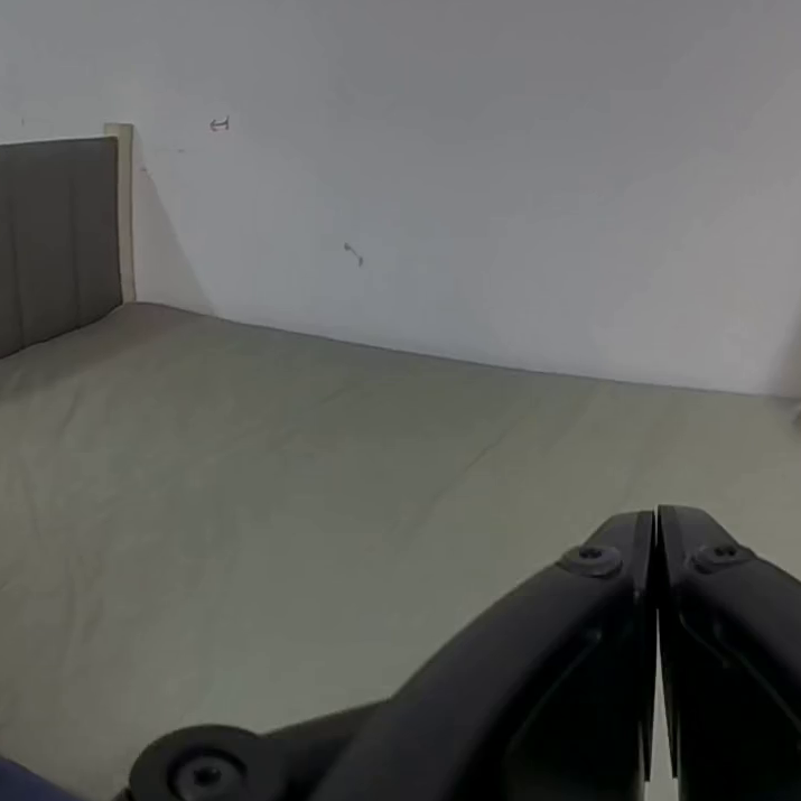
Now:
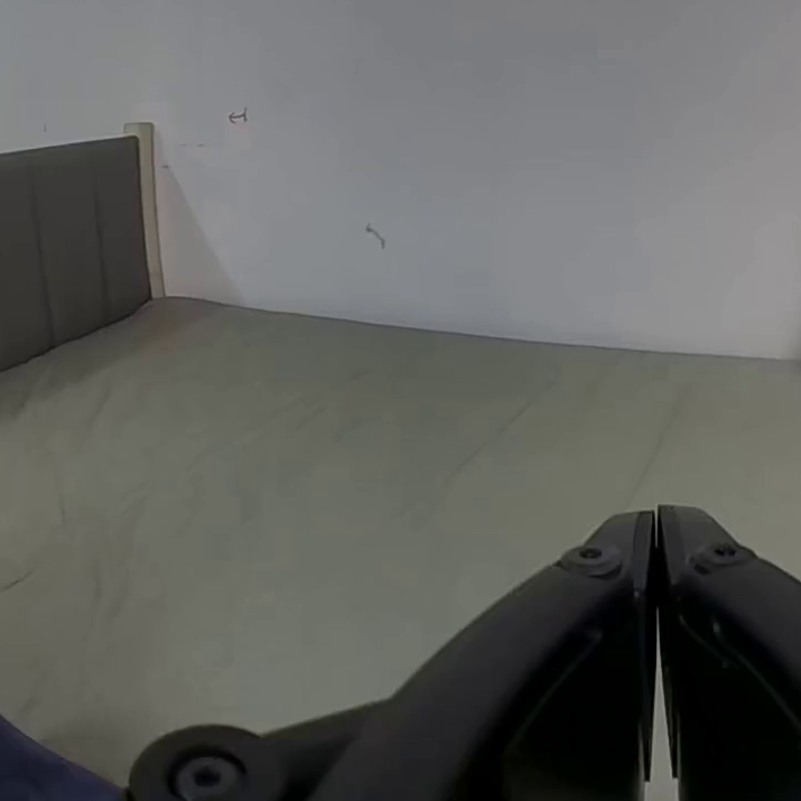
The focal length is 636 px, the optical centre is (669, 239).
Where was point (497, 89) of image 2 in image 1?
[485, 112]
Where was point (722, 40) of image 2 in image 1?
[711, 77]
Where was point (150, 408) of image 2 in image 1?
[122, 418]
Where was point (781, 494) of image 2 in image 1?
[757, 530]
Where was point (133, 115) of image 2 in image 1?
[114, 116]
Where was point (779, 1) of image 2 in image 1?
[769, 41]
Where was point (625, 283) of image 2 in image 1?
[603, 313]
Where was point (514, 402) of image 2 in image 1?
[491, 429]
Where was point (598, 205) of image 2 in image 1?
[580, 234]
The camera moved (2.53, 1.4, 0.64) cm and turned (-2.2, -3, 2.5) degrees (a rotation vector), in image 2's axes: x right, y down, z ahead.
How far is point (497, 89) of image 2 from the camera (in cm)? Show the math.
In image 1: (485, 112)
Lens distortion: small
With the camera's turn undone = (485, 112) rotated by (2.2, 3, -2.5) degrees = (513, 96)
Disparity in x = 513 - 497 = 16 px
Pixels from centre = 513 - 669 = -156 px
Depth = (focal length · move right - pixels from centre · move ahead) / disparity = (636 · 2.53 - (-156) · 0.64) / 16 = (1609.08 - (-99.84)) / 16 = 1708.92 / 16 = 106.8 cm
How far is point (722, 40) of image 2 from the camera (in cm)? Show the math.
In image 1: (711, 77)
Lens distortion: small
With the camera's turn undone = (711, 77) rotated by (2.2, 3, -2.5) degrees = (737, 47)
Disparity in x = 737 - 722 = 15 px
Pixels from centre = 737 - 669 = 68 px
Depth = (focal length · move right - pixels from centre · move ahead) / disparity = (636 · 2.53 - 68 · 0.64) / 15 = (1609.08 - 43.52) / 15 = 1565.56 / 15 = 104.4 cm
